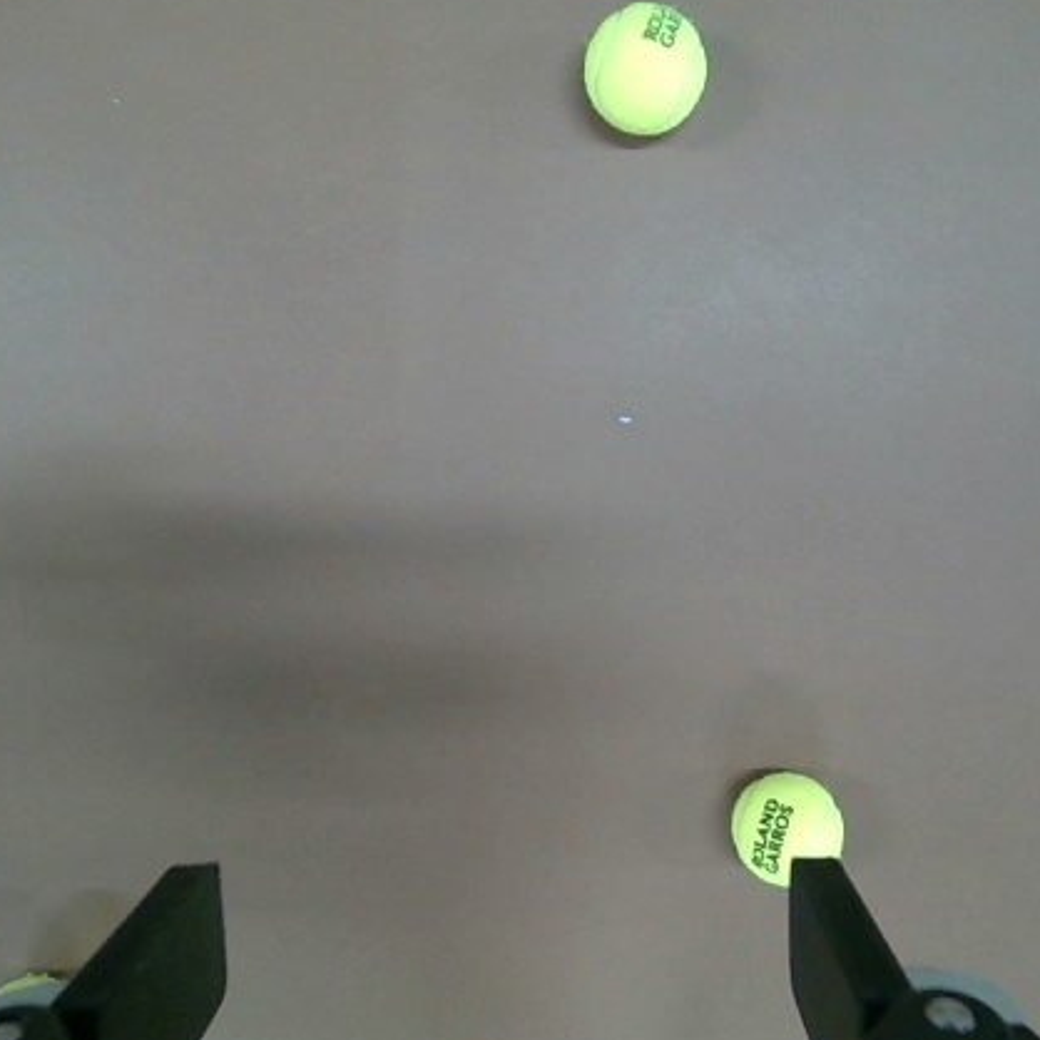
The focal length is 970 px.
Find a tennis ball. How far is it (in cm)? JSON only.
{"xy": [645, 53], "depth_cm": 51.5}
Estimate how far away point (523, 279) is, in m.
0.590
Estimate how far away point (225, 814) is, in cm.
64.8
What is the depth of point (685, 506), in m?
0.609
